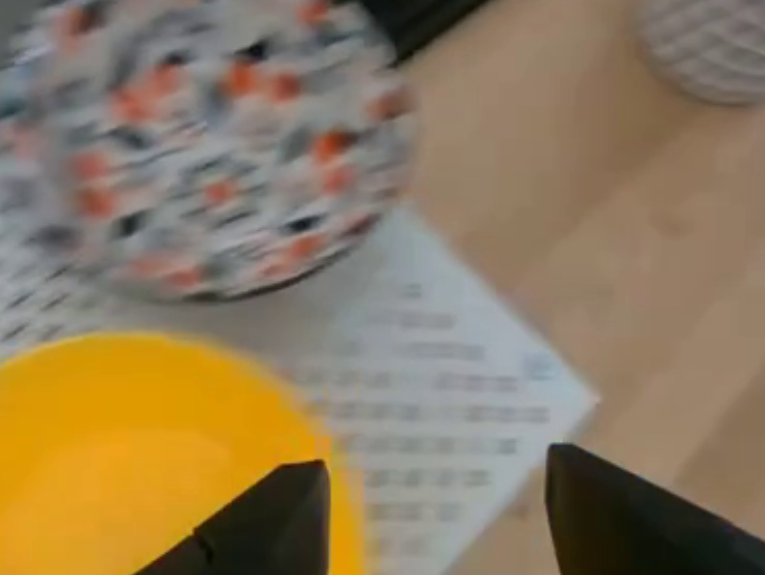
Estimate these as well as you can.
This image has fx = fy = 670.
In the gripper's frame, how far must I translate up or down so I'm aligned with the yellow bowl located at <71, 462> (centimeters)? down by 3.5 centimeters
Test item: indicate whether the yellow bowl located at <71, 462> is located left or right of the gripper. left
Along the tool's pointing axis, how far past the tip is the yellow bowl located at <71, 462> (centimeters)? approximately 6.5 centimeters
